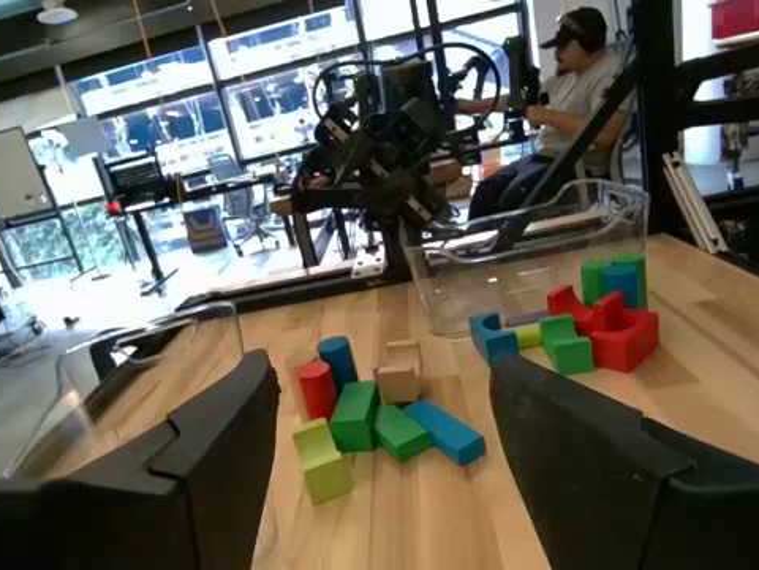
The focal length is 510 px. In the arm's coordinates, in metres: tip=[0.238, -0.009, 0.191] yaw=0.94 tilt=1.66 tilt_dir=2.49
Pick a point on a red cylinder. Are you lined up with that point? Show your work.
Red cylinder: pixel (312, 372)
Where the gripper would land if lowered vertically: below the picture
Error right in the picture ~ -0.059 m
Error up in the picture ~ 0.296 m
Picture right, in the arm's axes = (cos(yaw), sin(yaw)) = (cos(0.94), sin(0.94)) = (0.590, 0.808)
Picture up, in the arm's axes = (-sin(yaw), cos(yaw)) = (-0.808, 0.590)
Move = error right * picture right + error up * picture up = -0.059 * (0.590, 0.808) + 0.296 * (-0.808, 0.590) = (-0.274, 0.127) m
New position = tip + move = (0.238, -0.009) + (-0.274, 0.127) = (-0.036, 0.118) m
Distance to move = sqrt((-0.274)**2 + 0.127**2) = 0.302 m
Lined up (within 0.02 m)? 0.302 >= 0.02, so no
